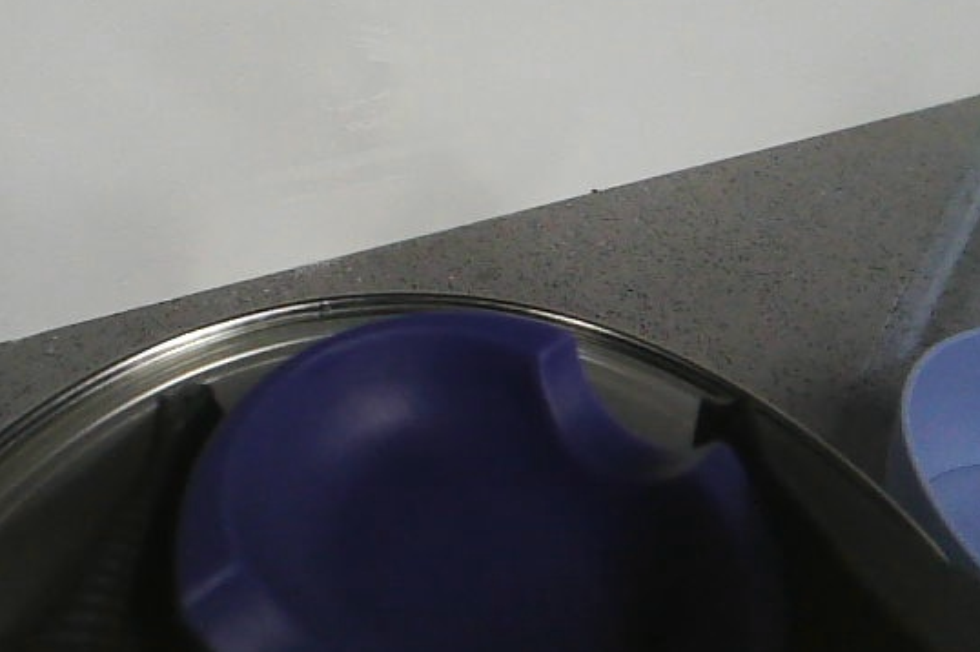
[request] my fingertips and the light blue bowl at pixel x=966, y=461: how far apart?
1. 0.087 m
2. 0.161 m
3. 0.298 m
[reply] 3.
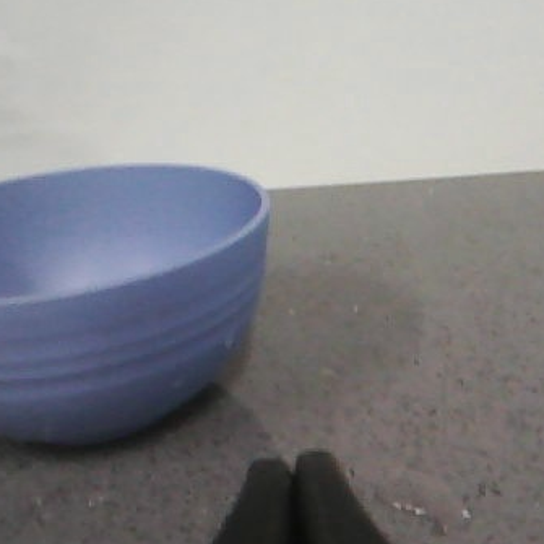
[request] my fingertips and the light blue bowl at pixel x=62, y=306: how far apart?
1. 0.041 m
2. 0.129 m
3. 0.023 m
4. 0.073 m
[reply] 2.
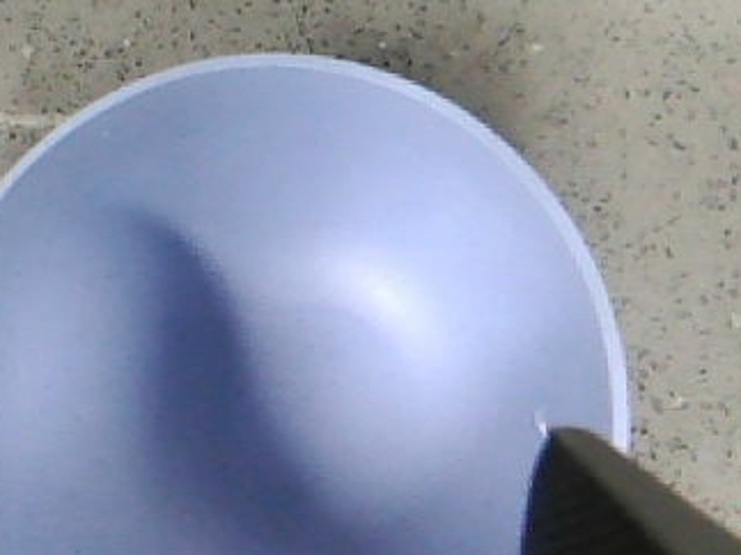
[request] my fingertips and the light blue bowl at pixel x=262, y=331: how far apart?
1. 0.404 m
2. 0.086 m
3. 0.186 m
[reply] 3.
